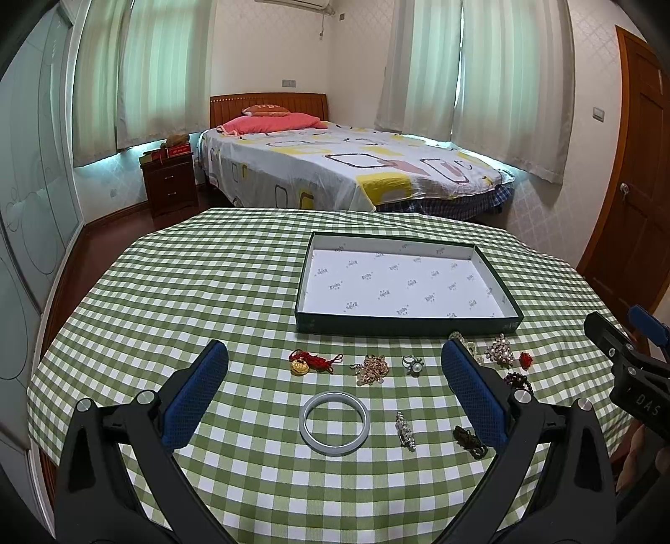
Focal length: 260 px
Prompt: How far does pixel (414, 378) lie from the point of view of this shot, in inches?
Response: About 10.6 in

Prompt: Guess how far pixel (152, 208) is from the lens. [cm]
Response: About 169.9 cm

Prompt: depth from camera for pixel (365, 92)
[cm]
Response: About 213.5 cm

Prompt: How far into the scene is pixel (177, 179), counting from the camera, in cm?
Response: About 172.6 cm

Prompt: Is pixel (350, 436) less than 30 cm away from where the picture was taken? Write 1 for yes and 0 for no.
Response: 1

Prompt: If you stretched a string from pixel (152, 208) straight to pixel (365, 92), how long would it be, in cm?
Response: About 226.2 cm

